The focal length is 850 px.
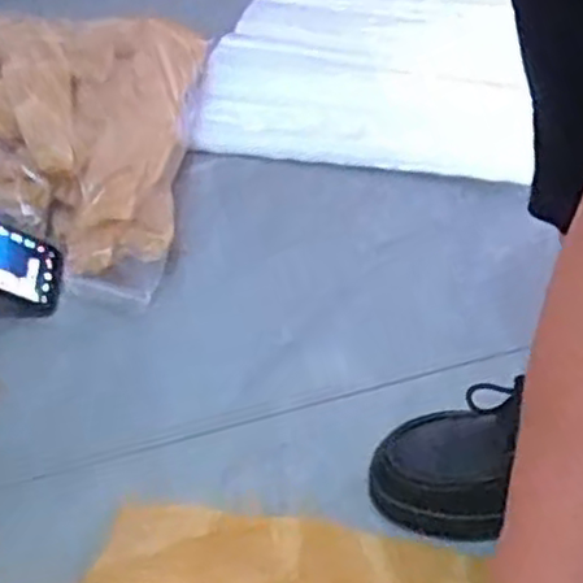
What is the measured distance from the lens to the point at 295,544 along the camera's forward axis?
60.1 centimetres

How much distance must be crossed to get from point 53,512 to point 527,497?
447 millimetres

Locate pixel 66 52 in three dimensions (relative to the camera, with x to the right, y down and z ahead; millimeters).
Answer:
(-248, -266, 941)

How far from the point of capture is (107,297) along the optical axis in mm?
779

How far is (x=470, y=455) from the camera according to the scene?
609mm

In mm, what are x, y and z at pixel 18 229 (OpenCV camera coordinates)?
(-257, -60, 814)

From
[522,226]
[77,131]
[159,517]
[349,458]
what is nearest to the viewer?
[159,517]

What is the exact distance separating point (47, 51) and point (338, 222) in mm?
390

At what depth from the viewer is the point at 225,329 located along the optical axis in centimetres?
76.7

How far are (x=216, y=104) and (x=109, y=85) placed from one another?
12.1cm

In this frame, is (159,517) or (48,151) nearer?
(159,517)

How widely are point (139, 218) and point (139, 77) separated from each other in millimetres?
206

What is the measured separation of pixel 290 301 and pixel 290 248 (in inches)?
2.77

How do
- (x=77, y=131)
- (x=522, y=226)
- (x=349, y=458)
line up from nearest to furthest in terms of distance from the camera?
1. (x=349, y=458)
2. (x=522, y=226)
3. (x=77, y=131)

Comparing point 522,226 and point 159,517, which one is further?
point 522,226

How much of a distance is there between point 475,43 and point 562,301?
2.474 feet

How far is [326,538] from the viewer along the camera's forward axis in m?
0.61

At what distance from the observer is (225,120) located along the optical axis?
95.2 centimetres

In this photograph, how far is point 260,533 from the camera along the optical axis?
1.996ft

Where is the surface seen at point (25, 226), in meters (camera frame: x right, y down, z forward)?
(-0.253, -0.063, 0.819)

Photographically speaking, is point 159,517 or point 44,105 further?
point 44,105

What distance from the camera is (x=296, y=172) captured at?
0.91 metres

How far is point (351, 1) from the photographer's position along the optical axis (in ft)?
3.65
